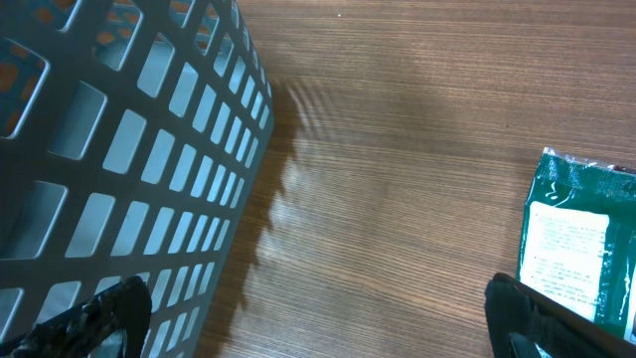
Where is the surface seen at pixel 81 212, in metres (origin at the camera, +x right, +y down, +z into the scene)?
(-0.095, 0.013, 0.128)

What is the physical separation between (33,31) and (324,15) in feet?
1.017

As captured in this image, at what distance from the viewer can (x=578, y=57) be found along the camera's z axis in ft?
0.954

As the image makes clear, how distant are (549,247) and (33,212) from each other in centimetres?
48.0

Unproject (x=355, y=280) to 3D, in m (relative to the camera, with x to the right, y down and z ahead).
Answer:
(0.032, 0.089, 0.286)

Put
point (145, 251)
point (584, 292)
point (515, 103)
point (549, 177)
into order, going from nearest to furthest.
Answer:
point (145, 251) < point (584, 292) < point (549, 177) < point (515, 103)

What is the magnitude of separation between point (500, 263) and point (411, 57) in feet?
0.687

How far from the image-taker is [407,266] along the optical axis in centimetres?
27.9

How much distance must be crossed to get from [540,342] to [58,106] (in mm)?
156

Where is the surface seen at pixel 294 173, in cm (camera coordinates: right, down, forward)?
(-2.5, -0.6, 32.2)

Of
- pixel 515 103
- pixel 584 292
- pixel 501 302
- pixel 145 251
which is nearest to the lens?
pixel 501 302

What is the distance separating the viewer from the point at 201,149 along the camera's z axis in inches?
7.80

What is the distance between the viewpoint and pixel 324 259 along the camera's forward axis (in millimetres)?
296

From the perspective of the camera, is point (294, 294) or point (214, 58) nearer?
point (214, 58)

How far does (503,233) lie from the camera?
270 millimetres

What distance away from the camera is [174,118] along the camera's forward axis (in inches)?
6.60

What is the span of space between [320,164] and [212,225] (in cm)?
12.2

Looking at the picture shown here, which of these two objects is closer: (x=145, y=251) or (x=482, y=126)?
(x=145, y=251)

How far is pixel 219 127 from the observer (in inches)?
8.37

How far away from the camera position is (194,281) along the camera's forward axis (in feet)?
0.779

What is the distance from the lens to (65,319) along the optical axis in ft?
0.213

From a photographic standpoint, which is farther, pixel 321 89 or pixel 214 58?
pixel 321 89

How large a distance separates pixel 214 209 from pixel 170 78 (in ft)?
0.352
